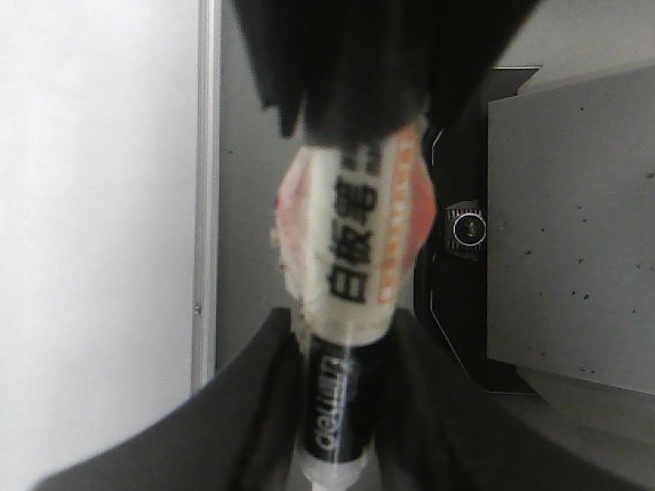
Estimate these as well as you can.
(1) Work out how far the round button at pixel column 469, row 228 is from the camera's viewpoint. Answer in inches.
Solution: about 32.9in
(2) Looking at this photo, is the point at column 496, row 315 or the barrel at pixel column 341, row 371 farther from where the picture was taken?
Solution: the point at column 496, row 315
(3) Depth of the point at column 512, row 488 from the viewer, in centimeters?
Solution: about 6.2cm
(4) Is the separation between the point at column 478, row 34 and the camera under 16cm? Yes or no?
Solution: yes
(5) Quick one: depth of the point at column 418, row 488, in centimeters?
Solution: about 8.0cm
